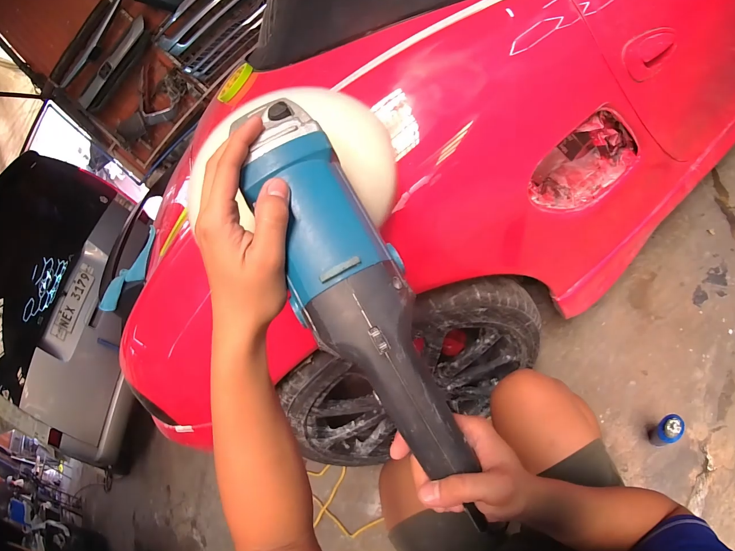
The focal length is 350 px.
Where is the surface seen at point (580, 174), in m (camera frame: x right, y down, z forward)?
(0.394, -0.194, 0.554)

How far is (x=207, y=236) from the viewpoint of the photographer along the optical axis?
0.767 feet

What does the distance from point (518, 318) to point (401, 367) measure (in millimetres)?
488

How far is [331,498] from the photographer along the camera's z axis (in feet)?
3.452

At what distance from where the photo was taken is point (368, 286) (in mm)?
234

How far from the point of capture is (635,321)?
2.583 feet

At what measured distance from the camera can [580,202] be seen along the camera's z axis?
535 mm

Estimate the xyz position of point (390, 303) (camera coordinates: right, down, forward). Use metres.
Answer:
(0.015, 0.019, 0.234)

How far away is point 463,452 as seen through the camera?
0.229 meters

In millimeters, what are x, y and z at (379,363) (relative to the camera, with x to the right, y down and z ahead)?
(8, 58, 228)

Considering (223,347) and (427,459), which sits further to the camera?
(223,347)

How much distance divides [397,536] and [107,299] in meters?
0.939

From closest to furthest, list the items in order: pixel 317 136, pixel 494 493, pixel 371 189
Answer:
pixel 494 493 < pixel 317 136 < pixel 371 189

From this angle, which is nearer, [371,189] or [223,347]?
[223,347]

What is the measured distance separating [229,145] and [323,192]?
83 millimetres

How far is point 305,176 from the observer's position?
25.3 centimetres

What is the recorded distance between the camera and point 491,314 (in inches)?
23.60

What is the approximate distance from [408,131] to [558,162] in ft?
1.033

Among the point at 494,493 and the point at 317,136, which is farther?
the point at 317,136

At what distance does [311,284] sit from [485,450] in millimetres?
187

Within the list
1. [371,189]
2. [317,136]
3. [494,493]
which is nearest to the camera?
[494,493]

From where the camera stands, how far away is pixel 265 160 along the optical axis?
25.3cm

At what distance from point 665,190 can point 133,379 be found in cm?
144.4
